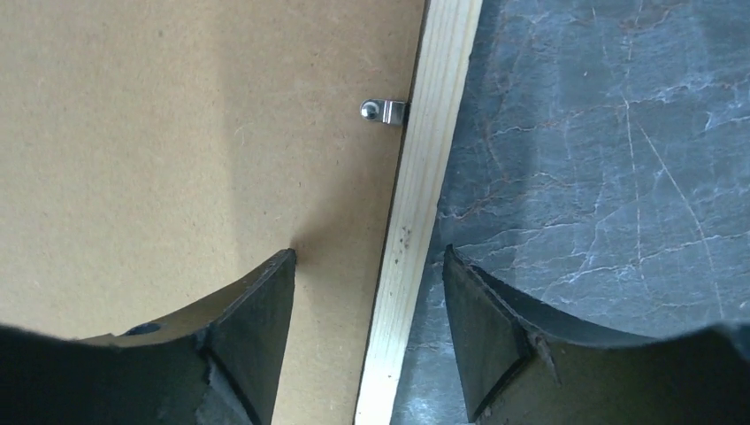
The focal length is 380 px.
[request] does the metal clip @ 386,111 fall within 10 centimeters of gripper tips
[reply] yes
